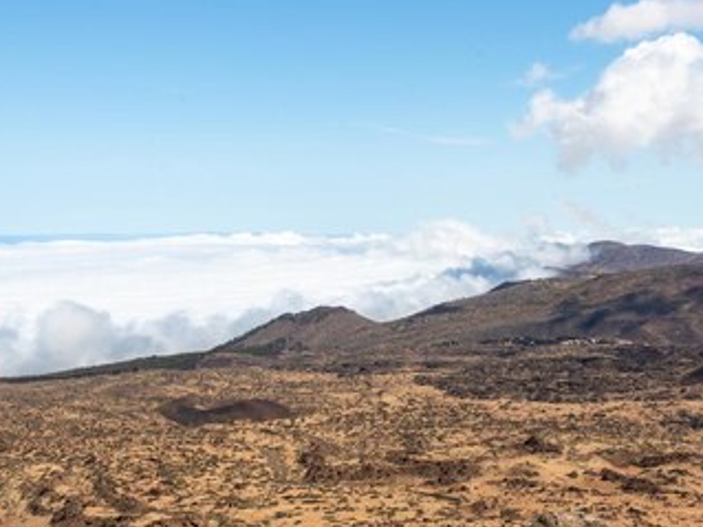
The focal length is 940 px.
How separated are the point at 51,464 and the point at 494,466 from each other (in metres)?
26.5

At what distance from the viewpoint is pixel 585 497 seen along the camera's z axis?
42.4 metres

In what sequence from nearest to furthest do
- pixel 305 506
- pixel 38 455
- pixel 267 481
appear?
pixel 305 506
pixel 267 481
pixel 38 455

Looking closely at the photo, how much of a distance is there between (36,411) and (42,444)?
15.9 meters

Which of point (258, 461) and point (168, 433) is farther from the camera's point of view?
point (168, 433)

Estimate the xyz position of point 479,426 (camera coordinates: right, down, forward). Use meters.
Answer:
(9.28, 11.88, 67.25)

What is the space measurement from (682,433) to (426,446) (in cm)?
1792

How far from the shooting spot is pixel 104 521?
38606mm

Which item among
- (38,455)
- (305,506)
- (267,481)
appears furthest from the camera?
(38,455)

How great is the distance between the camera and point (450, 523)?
36.6 m

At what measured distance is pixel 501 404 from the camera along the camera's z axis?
78907 millimetres

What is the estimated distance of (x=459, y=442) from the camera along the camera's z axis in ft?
200

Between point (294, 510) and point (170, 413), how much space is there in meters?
38.1

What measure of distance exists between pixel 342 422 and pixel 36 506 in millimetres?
31465

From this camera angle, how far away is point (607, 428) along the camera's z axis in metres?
64.8

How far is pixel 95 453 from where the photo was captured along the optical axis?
5977cm

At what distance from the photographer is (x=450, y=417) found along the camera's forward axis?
72536mm

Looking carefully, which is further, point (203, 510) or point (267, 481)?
point (267, 481)

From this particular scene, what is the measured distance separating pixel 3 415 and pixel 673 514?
2181 inches

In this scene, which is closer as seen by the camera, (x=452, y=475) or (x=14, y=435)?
(x=452, y=475)

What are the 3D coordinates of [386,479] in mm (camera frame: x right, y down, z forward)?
(1857, 11355, 48606)

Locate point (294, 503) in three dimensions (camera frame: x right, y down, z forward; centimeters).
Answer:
(-263, 1111, 4286)

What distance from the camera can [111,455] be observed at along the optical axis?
5912 cm
